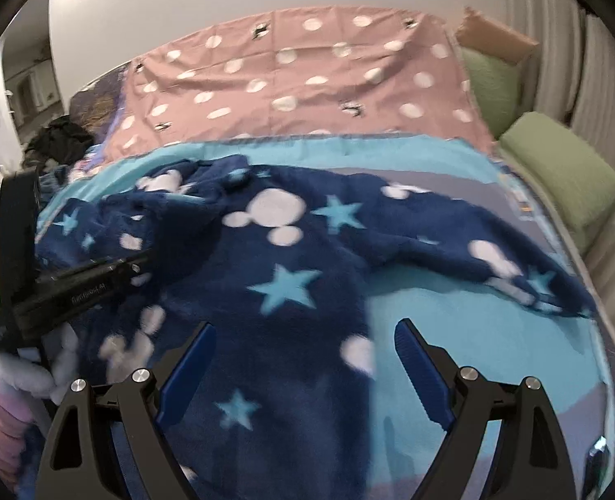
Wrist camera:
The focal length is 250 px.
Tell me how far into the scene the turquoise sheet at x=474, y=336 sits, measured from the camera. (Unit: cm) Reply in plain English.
Seen from the camera, the turquoise sheet at x=474, y=336 lies at a depth of 17.2 centimeters.
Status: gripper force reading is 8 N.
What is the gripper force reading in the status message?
8 N
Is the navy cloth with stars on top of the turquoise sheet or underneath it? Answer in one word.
Top
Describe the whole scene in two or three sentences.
A crumpled navy cloth with light spots and turquoise stars is spread over a turquoise surface. Behind it is a pink fabric with pale dots, and there are green cushion-like shapes on the right. Black and blue gripper parts show at the bottom, with another black device at the left edge.
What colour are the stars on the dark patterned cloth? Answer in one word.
Turquoise
